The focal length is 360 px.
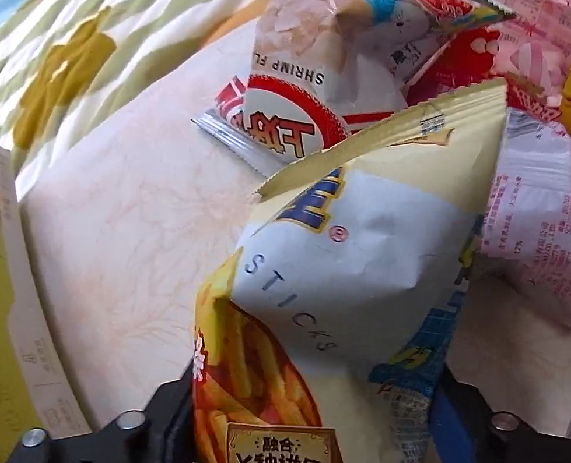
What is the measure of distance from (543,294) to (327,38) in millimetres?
109

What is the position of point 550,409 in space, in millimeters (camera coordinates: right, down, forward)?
(112, 74, 107)

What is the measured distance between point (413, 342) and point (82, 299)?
16.2 centimetres

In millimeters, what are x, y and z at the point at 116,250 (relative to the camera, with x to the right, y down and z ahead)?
(-86, 8, 169)

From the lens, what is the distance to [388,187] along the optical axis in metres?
0.07

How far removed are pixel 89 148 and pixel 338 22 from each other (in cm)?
16.7

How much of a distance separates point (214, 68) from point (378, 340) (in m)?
0.18

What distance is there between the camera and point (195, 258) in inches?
6.27

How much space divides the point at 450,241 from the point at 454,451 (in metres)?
0.05

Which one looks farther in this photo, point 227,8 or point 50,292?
point 227,8

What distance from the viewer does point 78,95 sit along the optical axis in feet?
1.45

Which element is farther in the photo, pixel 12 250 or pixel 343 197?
pixel 12 250

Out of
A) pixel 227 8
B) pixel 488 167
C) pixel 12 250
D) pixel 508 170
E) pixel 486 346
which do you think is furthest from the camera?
pixel 227 8

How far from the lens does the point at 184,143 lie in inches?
7.11

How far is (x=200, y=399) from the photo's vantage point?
0.253 ft

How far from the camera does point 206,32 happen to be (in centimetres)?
41.9

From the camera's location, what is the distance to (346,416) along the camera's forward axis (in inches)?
2.97

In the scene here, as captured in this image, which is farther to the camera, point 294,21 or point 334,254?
point 294,21

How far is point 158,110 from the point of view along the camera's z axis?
192 millimetres

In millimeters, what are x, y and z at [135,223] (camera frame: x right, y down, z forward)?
(-76, -5, 171)

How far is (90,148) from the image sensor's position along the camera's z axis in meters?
0.20

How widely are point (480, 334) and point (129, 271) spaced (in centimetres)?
16.1

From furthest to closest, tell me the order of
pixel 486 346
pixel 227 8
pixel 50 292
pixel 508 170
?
pixel 227 8 → pixel 50 292 → pixel 486 346 → pixel 508 170
